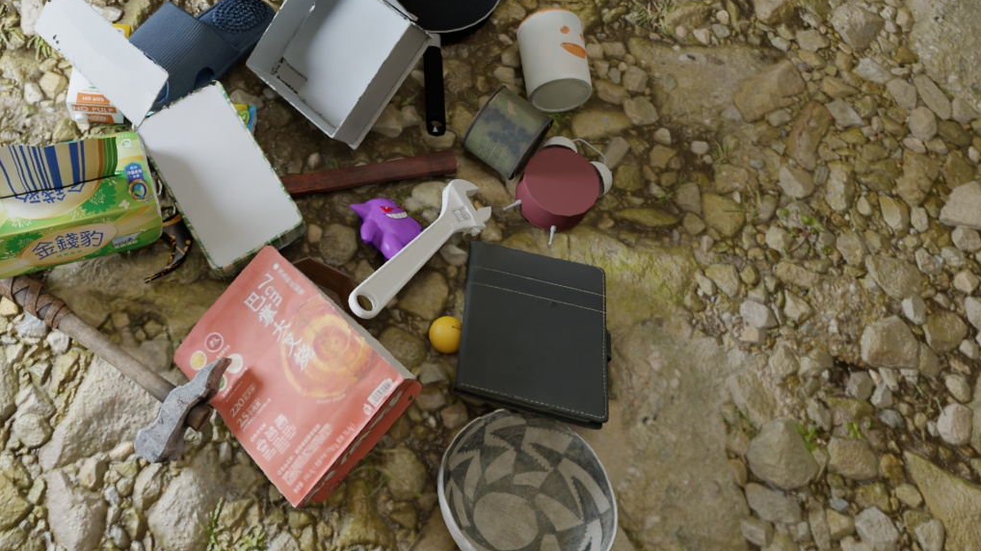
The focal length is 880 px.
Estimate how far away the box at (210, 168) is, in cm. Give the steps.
Edge pixels: (191, 93), (278, 249)
True size across the line of sight ≈ 19.6 cm
Size in the image = sqrt((278 - 191)^2 + (249 - 93)^2) = 179 px
Depth = focal length * true size / size in the image = 880 * 19.6 / 179 = 96.4 cm
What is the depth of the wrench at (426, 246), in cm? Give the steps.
Edge pixels: (477, 187), (360, 318)
True size across the line of sight ≈ 19.2 cm
Size in the image = sqrt((477 - 360)^2 + (318 - 187)^2) = 176 px
Depth = focal length * true size / size in the image = 880 * 19.2 / 176 = 96.0 cm
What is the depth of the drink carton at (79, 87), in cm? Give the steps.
Edge pixels: (114, 23), (105, 123)
True size across the line of sight ≈ 12.1 cm
Size in the image = sqrt((114 - 105)^2 + (123 - 23)^2) = 100 px
Depth = focal length * true size / size in the image = 880 * 12.1 / 100 = 106.5 cm
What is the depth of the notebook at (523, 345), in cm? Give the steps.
Edge pixels: (531, 252), (531, 412)
True size across the line of sight ≈ 17.4 cm
Size in the image = 412 - 252 = 160 px
Depth = focal length * true size / size in the image = 880 * 17.4 / 160 = 95.7 cm
